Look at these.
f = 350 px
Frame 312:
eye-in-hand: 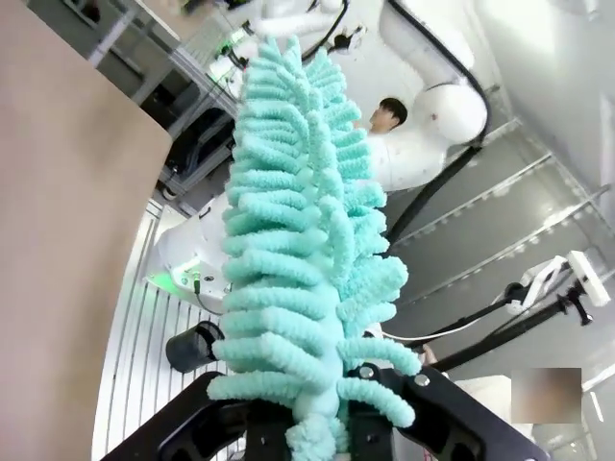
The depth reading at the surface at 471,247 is 2.1 m.
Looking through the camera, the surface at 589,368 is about 1.5 m away.
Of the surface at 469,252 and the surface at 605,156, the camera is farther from the surface at 469,252.
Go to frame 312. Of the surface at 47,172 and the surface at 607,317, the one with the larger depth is the surface at 607,317.
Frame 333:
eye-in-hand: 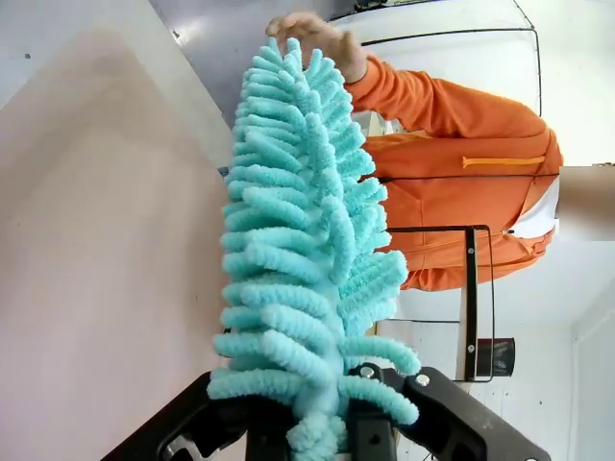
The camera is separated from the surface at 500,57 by 1.6 m.
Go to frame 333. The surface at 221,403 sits 0.1 m from the camera.
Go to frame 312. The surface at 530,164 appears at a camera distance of 2.0 m.
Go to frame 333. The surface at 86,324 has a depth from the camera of 0.3 m.
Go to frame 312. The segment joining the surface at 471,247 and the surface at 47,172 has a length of 2.2 m.
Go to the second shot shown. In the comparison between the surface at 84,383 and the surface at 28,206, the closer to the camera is the surface at 28,206.
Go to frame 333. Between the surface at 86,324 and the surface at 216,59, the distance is 1.9 m.
